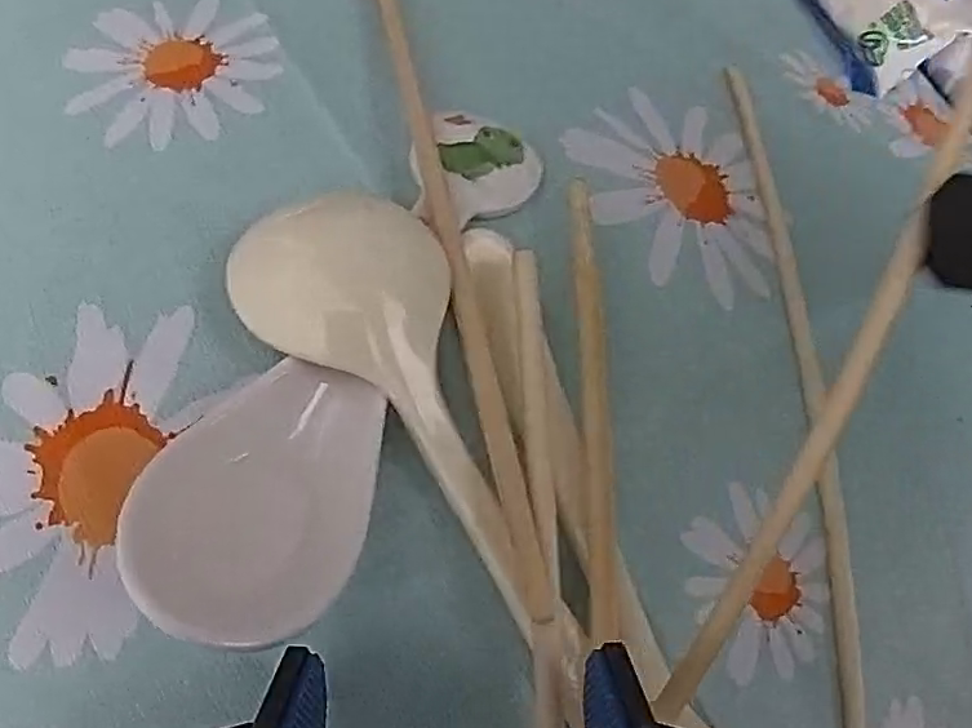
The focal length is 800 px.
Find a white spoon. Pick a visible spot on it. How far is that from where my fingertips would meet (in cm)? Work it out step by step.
Where the fingertips would meet: at (463, 678), depth ≈ 13.1 cm
White spoon: at (240, 535), depth ≈ 11.7 cm
Ahead = object depth − fingertip depth = 11.7 − 13.1 = -1.4 cm
Right of the fingertips ≈ -3.4 cm
Down from the fingertips ≈ -2.5 cm
Straight-line distance = √(ahead² + right² + down²) = √((-1.4)² + (-3.4)² + (-2.5)²) = 4.4 cm
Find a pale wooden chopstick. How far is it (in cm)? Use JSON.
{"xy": [714, 640], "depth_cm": 14.8}
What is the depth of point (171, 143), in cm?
16.0
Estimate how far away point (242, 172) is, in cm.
16.2
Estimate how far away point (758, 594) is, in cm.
16.0
